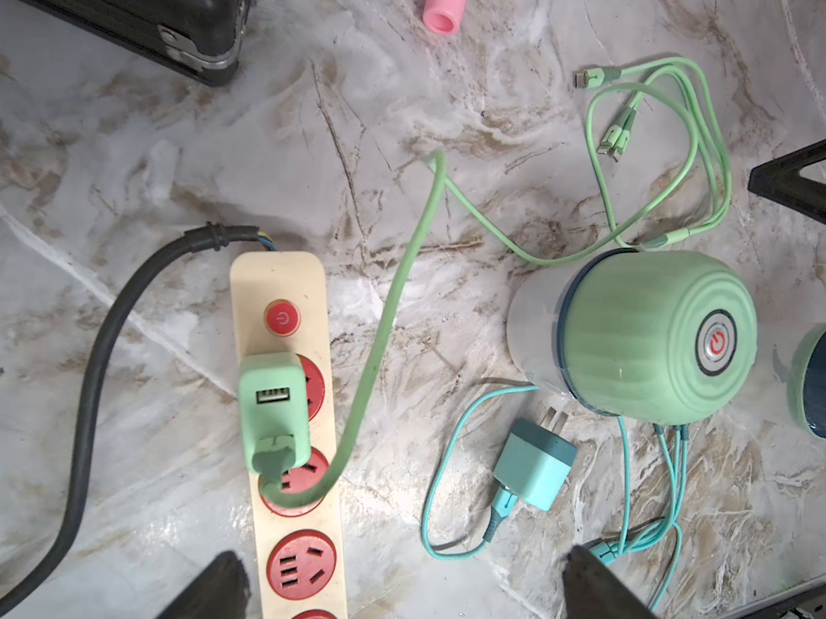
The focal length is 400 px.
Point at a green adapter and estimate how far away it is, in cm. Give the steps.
Pixel: (274, 417)
Opposite edges: (241, 427), (308, 420)
Apparent size = √((308 − 241)² + (427 − 420)²) = 67 px
Real size ≈ 2.6 cm
Distance = focal length × real size / apparent size = 400 × 2.6 / 67 = 15.5 cm
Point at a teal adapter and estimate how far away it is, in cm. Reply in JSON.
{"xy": [536, 465], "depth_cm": 25.6}
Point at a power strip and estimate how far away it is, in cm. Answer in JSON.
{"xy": [300, 590], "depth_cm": 21.7}
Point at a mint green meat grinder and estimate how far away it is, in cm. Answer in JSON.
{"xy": [644, 335], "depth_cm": 18.2}
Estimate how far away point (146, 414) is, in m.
0.210
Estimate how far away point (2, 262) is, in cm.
18.4
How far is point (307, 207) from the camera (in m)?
0.229
